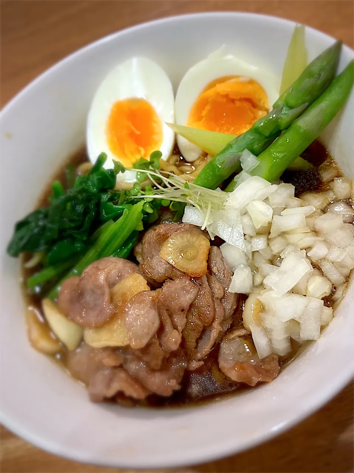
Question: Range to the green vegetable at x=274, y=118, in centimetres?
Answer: about 19.5 centimetres

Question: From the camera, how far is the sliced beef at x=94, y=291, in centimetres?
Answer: about 18.5 centimetres

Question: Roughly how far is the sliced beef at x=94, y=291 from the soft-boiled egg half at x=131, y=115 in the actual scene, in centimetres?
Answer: about 9.1 centimetres

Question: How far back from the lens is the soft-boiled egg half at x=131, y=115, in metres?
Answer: about 0.229 metres

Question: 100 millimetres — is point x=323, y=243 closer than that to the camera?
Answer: no

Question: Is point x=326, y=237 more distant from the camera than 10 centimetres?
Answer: yes

